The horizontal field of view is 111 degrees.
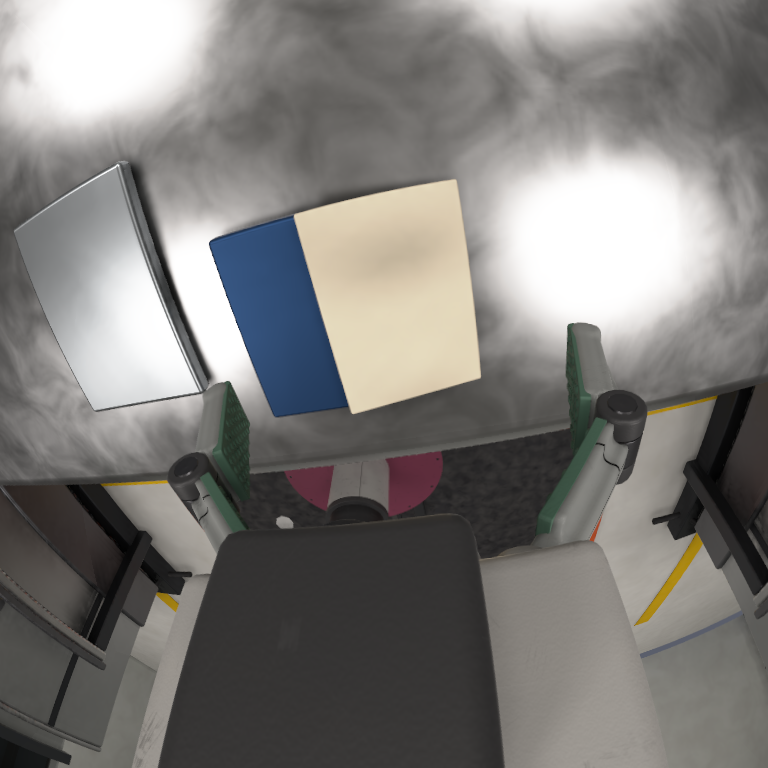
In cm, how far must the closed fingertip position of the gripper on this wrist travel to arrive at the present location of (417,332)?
8.3

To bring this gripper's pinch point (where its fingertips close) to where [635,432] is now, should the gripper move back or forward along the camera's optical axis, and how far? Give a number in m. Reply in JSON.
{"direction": "back", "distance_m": 0.066}

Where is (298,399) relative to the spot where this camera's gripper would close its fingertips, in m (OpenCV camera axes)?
(-0.063, 0.014, 0.104)

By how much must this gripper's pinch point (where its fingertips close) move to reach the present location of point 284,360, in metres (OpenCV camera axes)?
(-0.069, -0.012, 0.087)

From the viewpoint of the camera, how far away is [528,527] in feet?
5.481

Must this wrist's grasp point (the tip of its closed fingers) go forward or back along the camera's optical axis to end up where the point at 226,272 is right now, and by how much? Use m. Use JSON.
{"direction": "forward", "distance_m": 0.056}

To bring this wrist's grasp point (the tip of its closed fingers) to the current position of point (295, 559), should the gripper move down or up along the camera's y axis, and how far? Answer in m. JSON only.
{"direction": "down", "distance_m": 0.022}

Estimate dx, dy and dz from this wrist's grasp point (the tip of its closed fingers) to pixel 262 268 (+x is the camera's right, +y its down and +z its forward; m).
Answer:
(-0.075, -0.063, 0.055)

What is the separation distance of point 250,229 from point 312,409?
0.410 ft

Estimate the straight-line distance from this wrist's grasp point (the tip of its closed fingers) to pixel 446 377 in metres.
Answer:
0.103

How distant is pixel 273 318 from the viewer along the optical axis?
9.06 inches

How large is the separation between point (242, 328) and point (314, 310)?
4.8cm

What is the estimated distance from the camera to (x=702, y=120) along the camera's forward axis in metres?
0.155

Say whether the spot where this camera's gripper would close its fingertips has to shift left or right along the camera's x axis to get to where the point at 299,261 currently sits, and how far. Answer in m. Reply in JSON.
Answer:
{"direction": "left", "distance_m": 0.053}

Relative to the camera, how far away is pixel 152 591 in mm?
1839

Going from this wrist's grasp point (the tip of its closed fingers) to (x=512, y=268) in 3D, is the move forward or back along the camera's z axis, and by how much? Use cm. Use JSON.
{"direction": "forward", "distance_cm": 6.4}

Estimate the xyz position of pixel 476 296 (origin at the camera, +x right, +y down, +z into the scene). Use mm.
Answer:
(56, -53, 233)

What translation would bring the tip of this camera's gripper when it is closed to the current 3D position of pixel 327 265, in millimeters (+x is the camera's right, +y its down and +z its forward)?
(-36, -61, 46)

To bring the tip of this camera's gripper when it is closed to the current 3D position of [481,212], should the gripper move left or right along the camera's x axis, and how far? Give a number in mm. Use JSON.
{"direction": "right", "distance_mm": 50}
